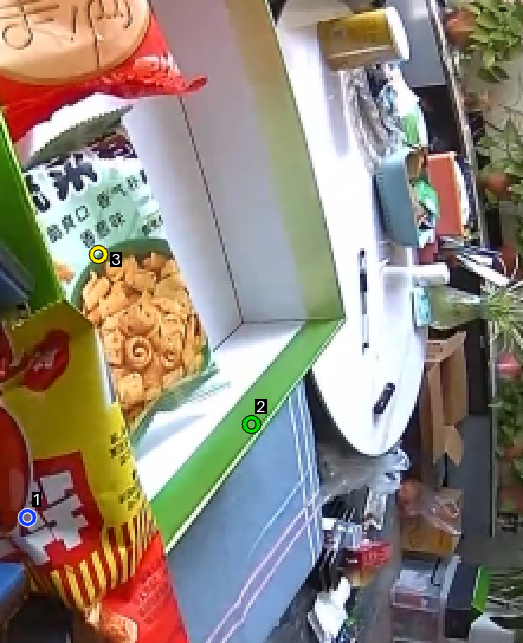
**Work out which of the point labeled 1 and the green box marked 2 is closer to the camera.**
point labeled 1

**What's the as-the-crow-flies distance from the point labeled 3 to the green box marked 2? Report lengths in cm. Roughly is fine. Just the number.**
10

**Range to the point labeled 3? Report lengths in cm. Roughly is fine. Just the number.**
21

